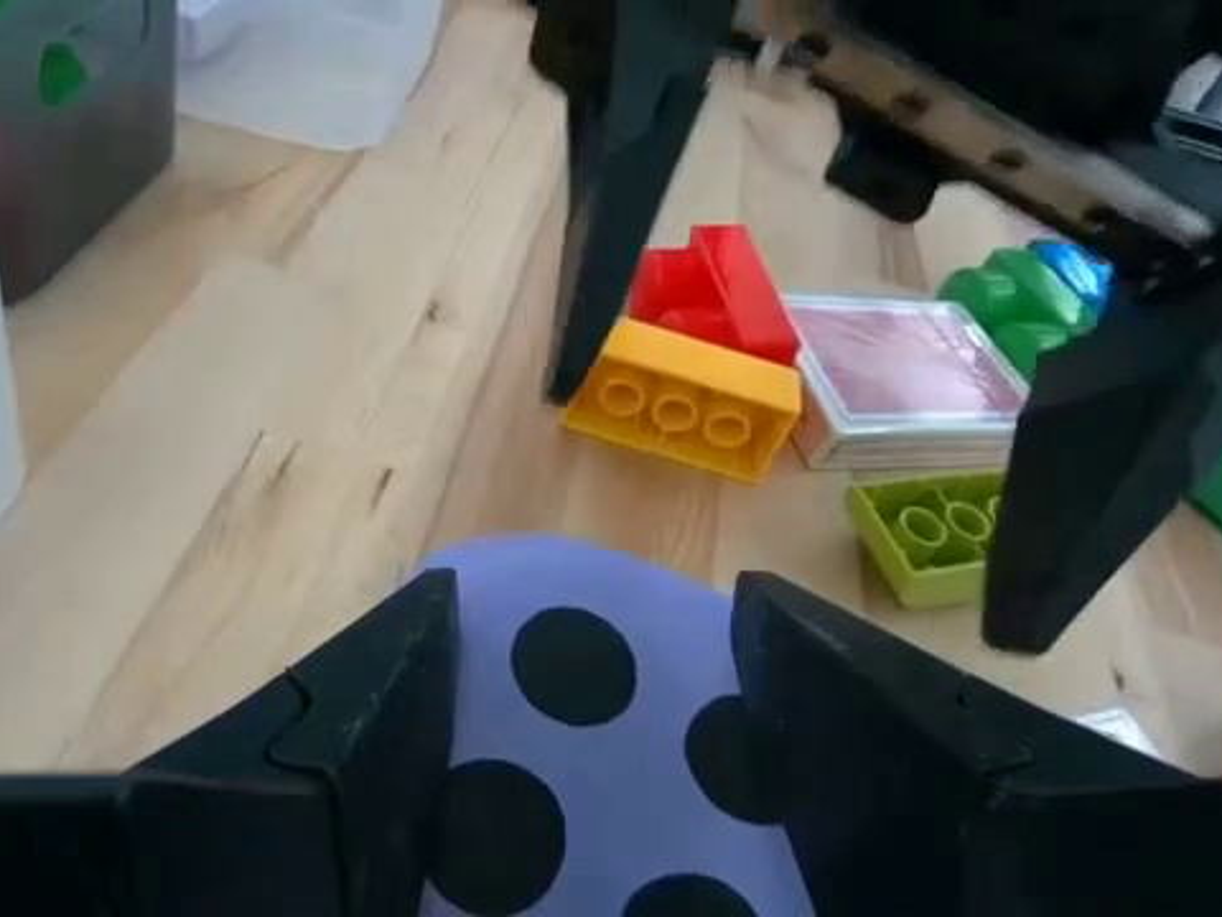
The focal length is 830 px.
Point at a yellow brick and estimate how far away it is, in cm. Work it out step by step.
Location: (683, 398)
Opposite edges: (668, 456), (703, 341)
Size in pixels = √((703 - 668)² + (456 - 341)²) = 120 px
Actual size ≈ 3.6 cm
Depth = focal length · actual size / size in pixels = 830 · 3.6 / 120 = 24.9 cm
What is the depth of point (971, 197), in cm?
41.2
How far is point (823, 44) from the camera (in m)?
0.139
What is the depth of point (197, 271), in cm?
26.3
